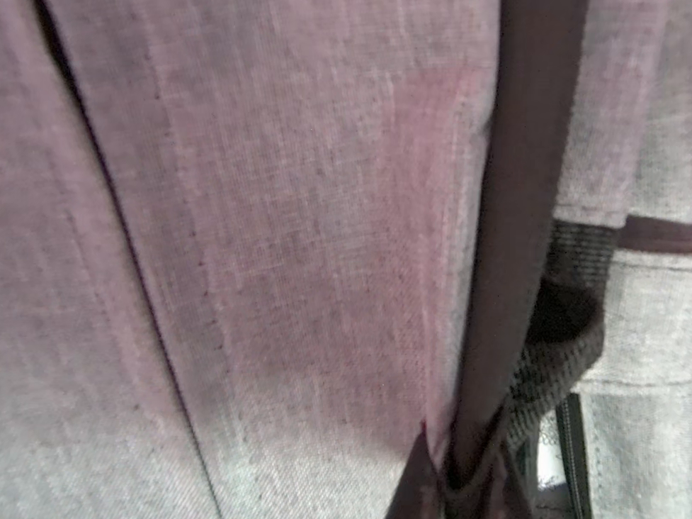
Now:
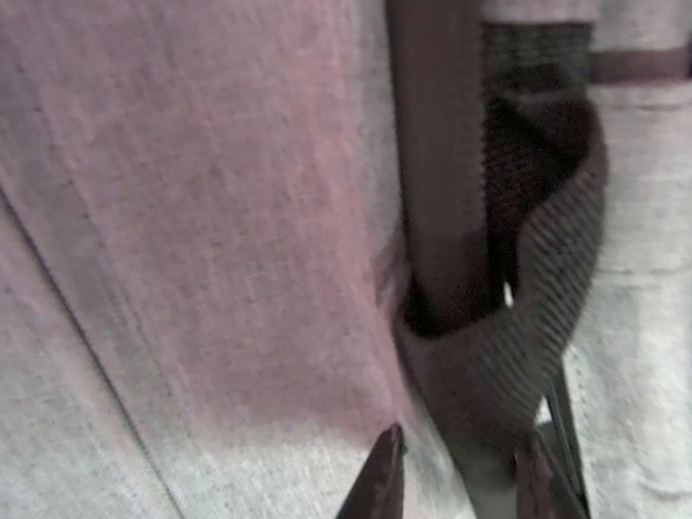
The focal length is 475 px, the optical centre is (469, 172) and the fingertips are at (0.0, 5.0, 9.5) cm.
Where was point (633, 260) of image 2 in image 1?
[655, 376]
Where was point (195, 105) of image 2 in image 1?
[328, 261]
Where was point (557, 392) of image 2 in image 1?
[576, 465]
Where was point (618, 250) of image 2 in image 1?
[644, 369]
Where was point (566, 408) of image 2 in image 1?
[584, 479]
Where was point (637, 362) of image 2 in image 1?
[650, 448]
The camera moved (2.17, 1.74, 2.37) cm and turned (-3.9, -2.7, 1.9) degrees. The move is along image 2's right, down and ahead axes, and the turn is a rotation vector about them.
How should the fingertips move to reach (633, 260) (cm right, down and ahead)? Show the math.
Match in image 1: (655, 376)
Lens distortion: small, but non-square pixels can throw off triangulation
Depth ≈ 8.4 cm
Right of the camera ≈ 2.9 cm
Down from the camera ≈ 1.4 cm
From the fingertips = (right, down, depth) − fingertips = (2.9, 1.4, 8.4) − (0.0, 5.0, 9.5) = (2.9, -3.6, -1.1) cm
Between the fingers? no
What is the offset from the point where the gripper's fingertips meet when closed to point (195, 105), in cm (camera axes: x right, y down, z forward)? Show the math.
Match in image 1: (328, 261)
Lens distortion: small
Without the rotation = (328, 261) rotated by (3.9, 2.7, -1.9) degrees = (356, 231)
Parallax in x = 356 − 195 = 161 px
Pixels from centre = 356 − 469 = -113 px
Depth = (focal length × move right − pixels from centre × move ahead) / parallax = (475 × 2.17 − (-113) × 2.37) / 161 = (1030.75 − (-267.81)) / 161 = 1298.56 / 161 = 8.1 cm
Right of the camera = (x − centre x) × depth / focal length = (195 − 469) × 8.1 / 475 = -4.7 cm
Down from the camera = (y − centre y) × depth / focal length = (105 − 172) × 8.1 / 475 = -1.1 cm
From the fingertips = (right, down, depth) − fingertips = (-4.7, -1.1, 8.1) − (0.0, 5.0, 9.5) = (-4.7, -6.1, -1.4) cm
Between the fingers? no
